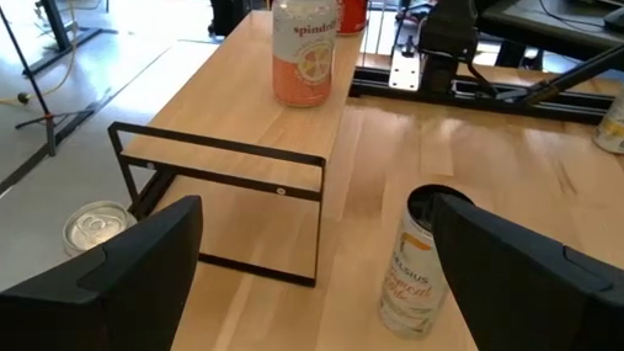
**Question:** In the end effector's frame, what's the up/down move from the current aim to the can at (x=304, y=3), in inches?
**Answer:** 2.0 up

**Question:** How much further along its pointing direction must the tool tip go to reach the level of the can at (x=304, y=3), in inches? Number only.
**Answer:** 11.0

